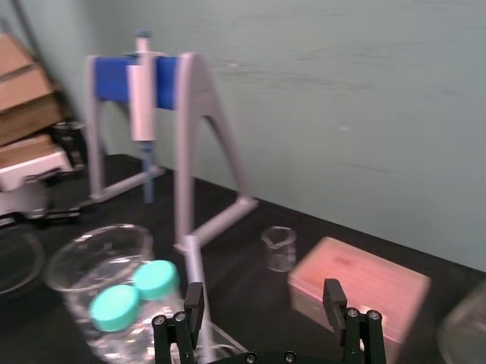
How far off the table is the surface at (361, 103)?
120mm
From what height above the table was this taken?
303mm
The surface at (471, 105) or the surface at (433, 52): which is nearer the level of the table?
The surface at (471, 105)
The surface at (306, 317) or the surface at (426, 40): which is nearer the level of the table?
The surface at (306, 317)
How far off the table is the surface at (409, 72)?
184mm
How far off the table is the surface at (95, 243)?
106mm
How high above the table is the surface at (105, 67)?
255mm
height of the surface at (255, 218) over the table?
0mm
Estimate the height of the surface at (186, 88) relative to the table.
234mm
